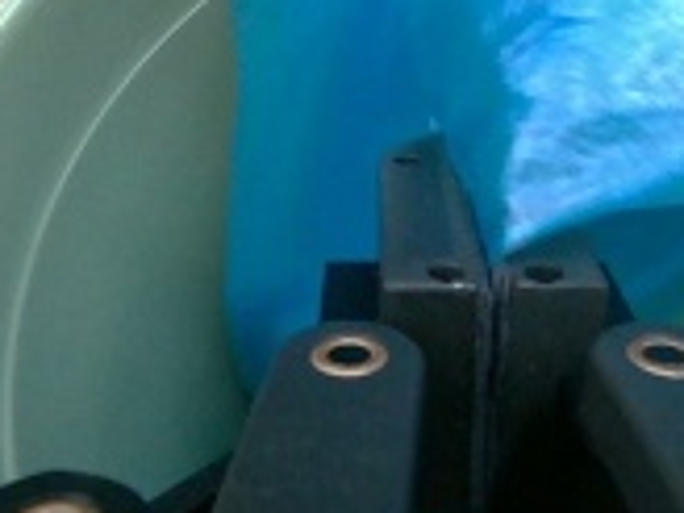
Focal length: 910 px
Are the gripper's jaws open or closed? The gripper's jaws are closed, or very nearly so.
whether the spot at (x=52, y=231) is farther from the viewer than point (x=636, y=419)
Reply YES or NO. YES
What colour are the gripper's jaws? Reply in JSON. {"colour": "black"}
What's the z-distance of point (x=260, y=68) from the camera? I'd estimate 14.2 cm.
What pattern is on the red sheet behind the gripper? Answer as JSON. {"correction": "The sheet-like material behind the gripper is blue, not red, and it has no clear printed pattern."}
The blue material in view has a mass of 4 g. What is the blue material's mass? The blue material has a mass of 4 g.
